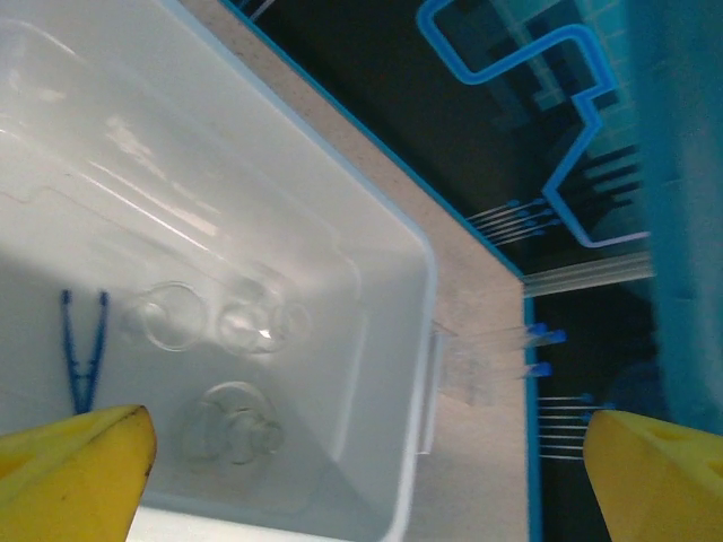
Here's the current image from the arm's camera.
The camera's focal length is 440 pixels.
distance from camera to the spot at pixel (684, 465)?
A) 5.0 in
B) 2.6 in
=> B) 2.6 in
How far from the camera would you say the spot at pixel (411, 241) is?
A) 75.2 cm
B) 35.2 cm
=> B) 35.2 cm
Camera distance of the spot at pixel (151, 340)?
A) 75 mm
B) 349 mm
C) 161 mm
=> B) 349 mm
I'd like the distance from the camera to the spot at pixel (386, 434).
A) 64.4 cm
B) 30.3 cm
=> B) 30.3 cm
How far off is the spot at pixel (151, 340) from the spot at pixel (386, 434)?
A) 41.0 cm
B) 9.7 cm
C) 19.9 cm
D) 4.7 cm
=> C) 19.9 cm
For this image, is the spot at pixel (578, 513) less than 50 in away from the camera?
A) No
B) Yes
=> B) Yes
